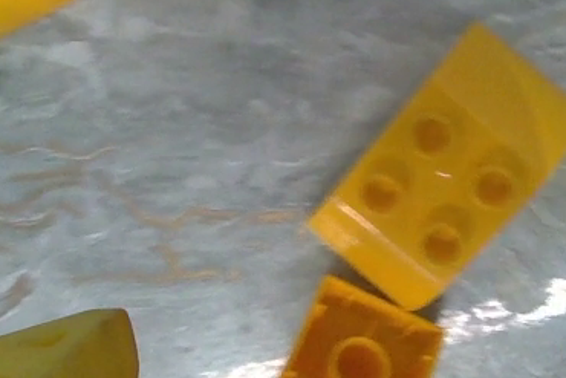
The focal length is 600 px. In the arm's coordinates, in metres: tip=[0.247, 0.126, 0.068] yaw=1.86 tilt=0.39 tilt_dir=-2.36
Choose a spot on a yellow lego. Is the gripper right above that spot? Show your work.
Yellow lego: pixel (447, 162)
Where the gripper would land: (388, 258)
Offset right in the image ≈ 0.012 m
Offset up in the image ≈ 0.020 m
Image right, in the arm's axes = (cos(yaw), sin(yaw)) = (cos(1.86), sin(1.86)) = (-0.285, 0.958)
Image up, in the arm's axes = (-sin(yaw), cos(yaw)) = (-0.958, -0.285)
Move = offset right × image right + offset up × image up = 0.012 × (-0.285, 0.958) + 0.020 × (-0.958, -0.285) = (-0.023, 0.006) m
Goal = tip + move = (0.247, 0.126) + (-0.023, 0.006) = (0.224, 0.132) m
Length of the move = √((-0.023)² + 0.006²) = 0.024 m
Lined up (within 0.02 m)? 0.024 ≥ 0.02, so no
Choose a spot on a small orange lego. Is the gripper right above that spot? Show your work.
Small orange lego: pixel (354, 368)
Where the gripper would land: (388, 258)
Offset right in the image ≈ -0.009 m
Offset up in the image ≈ -0.028 m
Image right, in the arm's axes = (cos(yaw), sin(yaw)) = (cos(1.86), sin(1.86)) = (-0.285, 0.958)
Image up, in the arm's axes = (-sin(yaw), cos(yaw)) = (-0.958, -0.285)
Move = offset right × image right + offset up × image up = -0.009 × (-0.285, 0.958) + (-0.028) × (-0.958, -0.285) = (0.029, -0.001) m
Goal = tip + move = (0.247, 0.126) + (0.029, -0.001) = (0.276, 0.125) m
Length of the move = √(0.029² + (-0.001)²) = 0.029 m
Lined up (within 0.02 m)? 0.029 ≥ 0.02, so no
